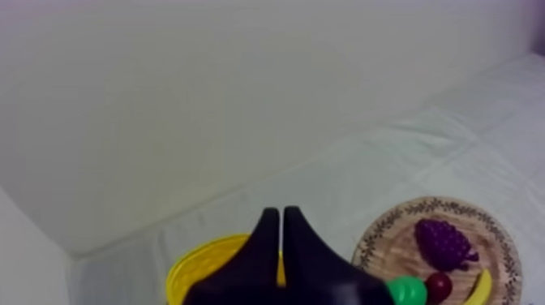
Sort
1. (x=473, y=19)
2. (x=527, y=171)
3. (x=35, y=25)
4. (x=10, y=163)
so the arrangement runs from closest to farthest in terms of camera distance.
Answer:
(x=35, y=25)
(x=10, y=163)
(x=527, y=171)
(x=473, y=19)

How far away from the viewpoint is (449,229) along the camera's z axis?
1.562 feet

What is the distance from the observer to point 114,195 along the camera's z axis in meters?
0.601

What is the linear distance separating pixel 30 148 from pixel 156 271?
0.359 m

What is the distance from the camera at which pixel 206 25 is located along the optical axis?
49.3cm

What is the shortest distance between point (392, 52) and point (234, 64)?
38.1 cm

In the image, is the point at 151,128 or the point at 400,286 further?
the point at 151,128

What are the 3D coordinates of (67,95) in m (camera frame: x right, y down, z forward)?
(-0.352, -0.103, 0.450)

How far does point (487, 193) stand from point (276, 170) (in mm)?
492

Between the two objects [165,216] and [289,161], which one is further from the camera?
[289,161]

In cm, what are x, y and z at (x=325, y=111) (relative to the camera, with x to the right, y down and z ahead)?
(12.0, -9.8, 70.1)

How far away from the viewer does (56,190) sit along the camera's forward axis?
533mm

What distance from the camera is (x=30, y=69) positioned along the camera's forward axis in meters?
0.392

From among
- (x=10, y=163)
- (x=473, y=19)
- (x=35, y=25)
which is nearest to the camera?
(x=35, y=25)

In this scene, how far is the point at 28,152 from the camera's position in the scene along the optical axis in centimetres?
46.5

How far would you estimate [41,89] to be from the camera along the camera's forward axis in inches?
16.55

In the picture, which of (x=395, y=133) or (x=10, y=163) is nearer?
(x=10, y=163)

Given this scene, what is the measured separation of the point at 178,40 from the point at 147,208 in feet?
1.226

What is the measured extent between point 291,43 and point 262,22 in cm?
7.5

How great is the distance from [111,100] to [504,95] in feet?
3.447

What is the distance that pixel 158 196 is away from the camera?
2.127 ft

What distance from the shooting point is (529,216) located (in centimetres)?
48.2

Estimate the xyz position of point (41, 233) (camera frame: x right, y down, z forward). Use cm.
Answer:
(-53.0, 18.0, 56.1)
